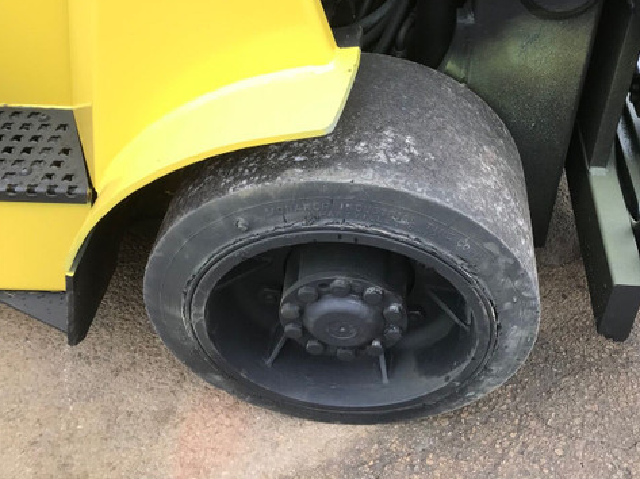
What depth does the camera see the black wheel hub at? I need it in m.
Roughly 1.56 m from the viewpoint.

Can you tell if the surface at (567, 238) is more than 0.9 m away from the camera? Return a boolean.
true

Along the optical axis, what's the offset from the wheel center cap at (343, 321) to the surface at (568, 328)? I need it in m.
0.30 m farther.

the depth at the black solid rubber tire? I need it in m.
The camera is 1.40 m from the black solid rubber tire.

So how far away from us is the surface at (123, 357) in this picture? I need it in m.
Somewhere near 1.80 m.

distance the black solid rubber tire at (367, 188) and the wheel center cap at (343, 321)
I need it in m.
roughly 0.25 m

Depth reading at the surface at (3, 338)? I need it in m.
Close to 1.82 m.

